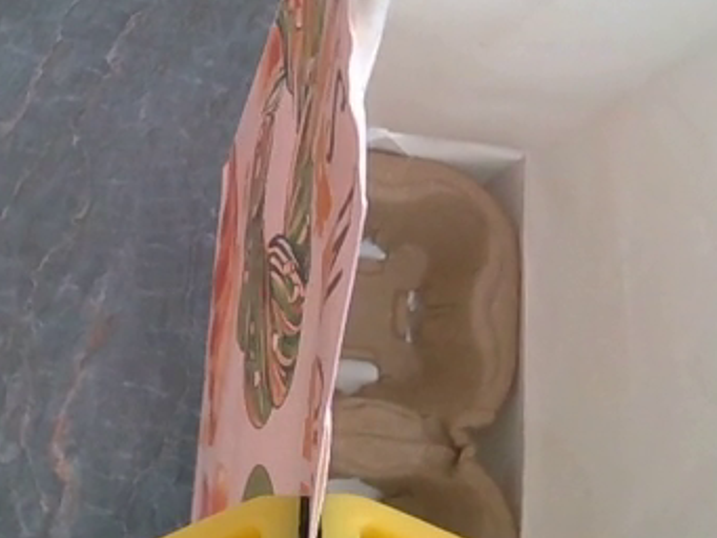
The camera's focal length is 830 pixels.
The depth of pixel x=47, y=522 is 14.4 inches.
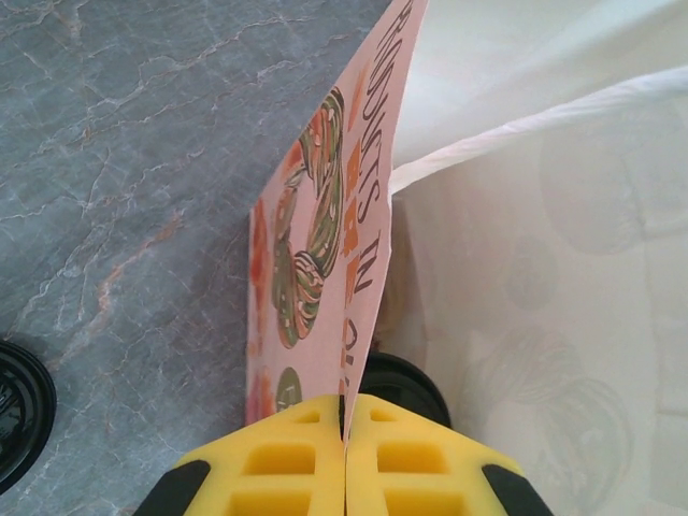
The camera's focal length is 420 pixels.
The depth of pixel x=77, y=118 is 11.8 inches.
